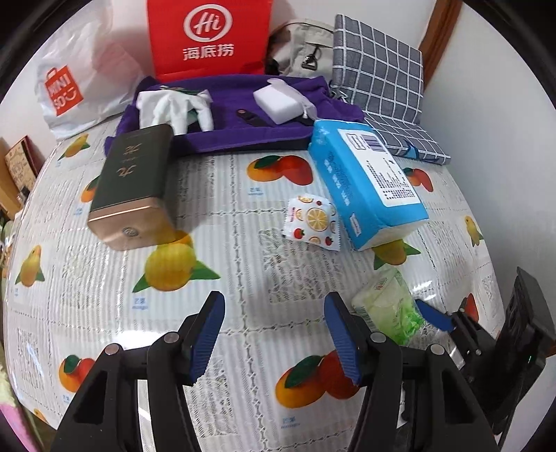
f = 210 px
Operator: For this image, determine the depth of the spot at (149, 203). Give it in cm.
Robot: 14.6 centimetres
Operator: For this image, determine the depth of the spot at (333, 66). Give it in cm.
Robot: 28.6 centimetres
Operator: For this image, determine the depth of the spot at (243, 296). Give it in cm.
Robot: 18.5 centimetres
Operator: For this image, determine the depth of the spot at (279, 98). Give it in cm.
Robot: 27.8 centimetres
Operator: For this image, determine the depth of the spot at (337, 239). Give it in cm.
Robot: 22.4 centimetres
